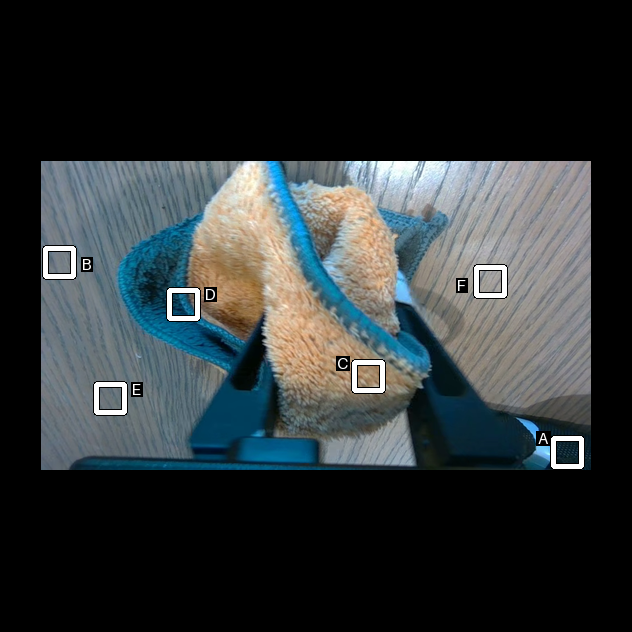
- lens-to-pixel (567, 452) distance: 16.9 centimeters.
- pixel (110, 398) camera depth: 19.6 centimeters.
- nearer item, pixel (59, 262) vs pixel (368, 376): Pixel (368, 376).
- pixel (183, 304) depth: 11.7 centimeters.
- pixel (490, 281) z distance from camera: 13.1 centimeters.
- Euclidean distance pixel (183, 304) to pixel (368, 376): 8.7 centimeters.
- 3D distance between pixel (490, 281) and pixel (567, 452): 12.8 centimeters.
